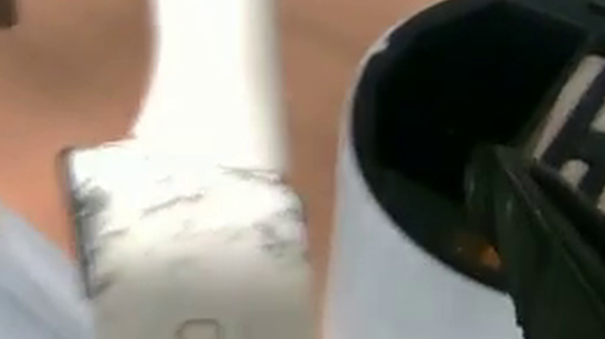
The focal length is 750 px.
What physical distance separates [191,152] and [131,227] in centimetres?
1.7

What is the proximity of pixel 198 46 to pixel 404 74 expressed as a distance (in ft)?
0.654

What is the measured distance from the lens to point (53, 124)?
1.850 ft

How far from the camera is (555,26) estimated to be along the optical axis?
12.79 inches

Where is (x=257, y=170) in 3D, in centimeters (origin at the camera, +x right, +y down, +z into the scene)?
(-0.8, 0.0, 12.7)

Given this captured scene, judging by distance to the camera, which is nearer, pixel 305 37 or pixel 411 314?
pixel 411 314

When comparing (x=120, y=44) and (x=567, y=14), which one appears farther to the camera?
(x=120, y=44)

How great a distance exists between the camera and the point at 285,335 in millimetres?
123

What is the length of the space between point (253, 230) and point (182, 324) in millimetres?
19

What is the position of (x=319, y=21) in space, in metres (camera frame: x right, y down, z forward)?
(0.011, -0.118, 0.613)

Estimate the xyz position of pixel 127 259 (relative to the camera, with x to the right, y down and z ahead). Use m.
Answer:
(-0.028, 0.015, 0.118)

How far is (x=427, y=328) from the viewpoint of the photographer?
0.300 metres

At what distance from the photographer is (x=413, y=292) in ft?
0.945

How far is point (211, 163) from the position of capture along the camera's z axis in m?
0.126

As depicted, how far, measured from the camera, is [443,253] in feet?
0.878

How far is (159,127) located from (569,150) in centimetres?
20.3

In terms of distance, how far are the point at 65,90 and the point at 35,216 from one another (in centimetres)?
11.9

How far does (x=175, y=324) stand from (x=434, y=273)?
0.163 m

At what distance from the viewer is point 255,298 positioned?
0.400ft

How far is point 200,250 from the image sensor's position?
0.395 ft

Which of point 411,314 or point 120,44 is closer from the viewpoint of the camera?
point 411,314
